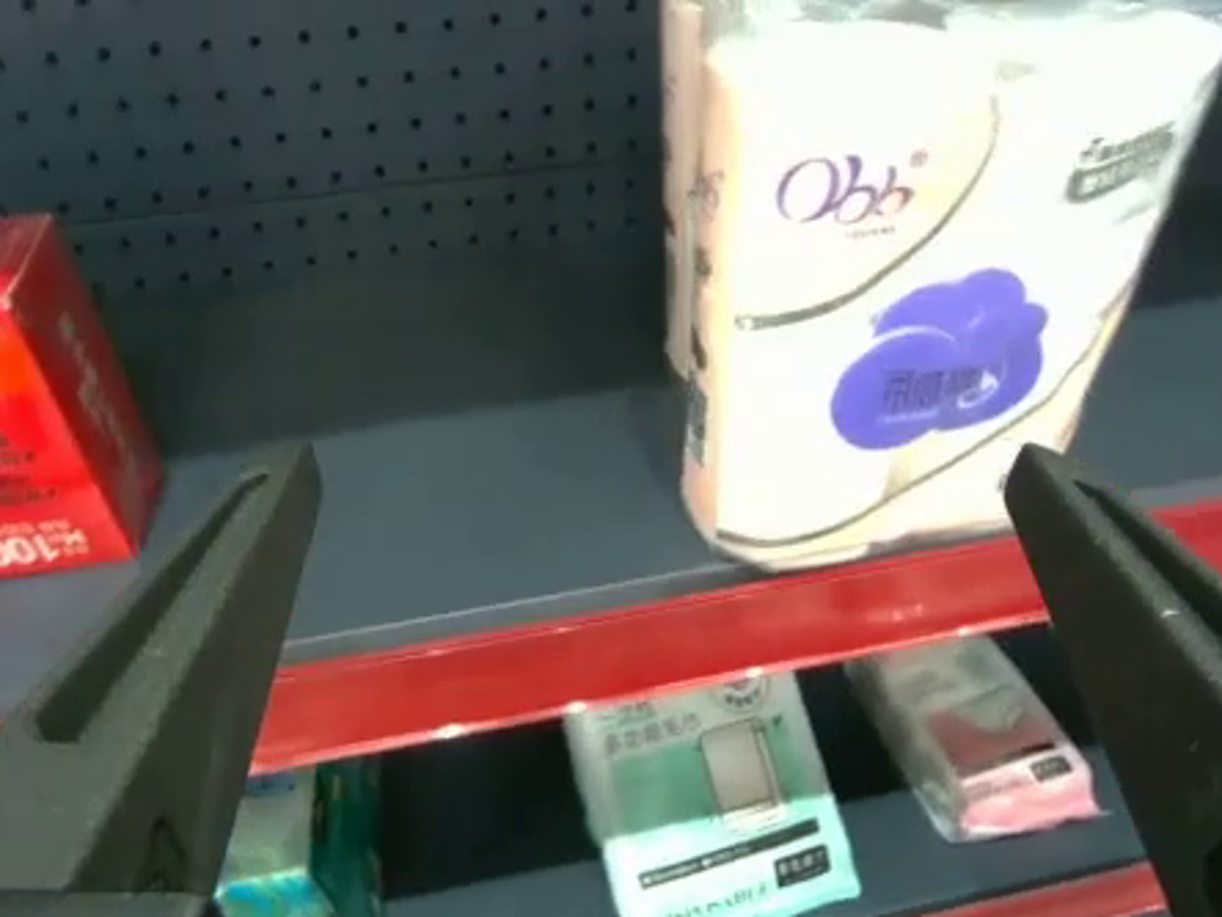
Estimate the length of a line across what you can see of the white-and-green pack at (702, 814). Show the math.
Real span ≈ 16.7 cm
Endpoints: (602, 845), (823, 777)
Apparent span = sqrt((823 - 602)^2 + (845 - 777)^2) = 231 px
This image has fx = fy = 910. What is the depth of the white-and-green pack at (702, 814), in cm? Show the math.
Distance from the camera = focal length * real span / apparent span = 910 * 16.7 / 231 = 65.8 cm
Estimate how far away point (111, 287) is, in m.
0.514
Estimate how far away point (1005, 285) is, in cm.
29.4
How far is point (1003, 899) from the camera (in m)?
0.669
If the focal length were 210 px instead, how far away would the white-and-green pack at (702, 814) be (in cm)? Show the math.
Distance from the camera = focal length * real span / apparent span = 210 * 16.7 / 231 = 15.2 cm
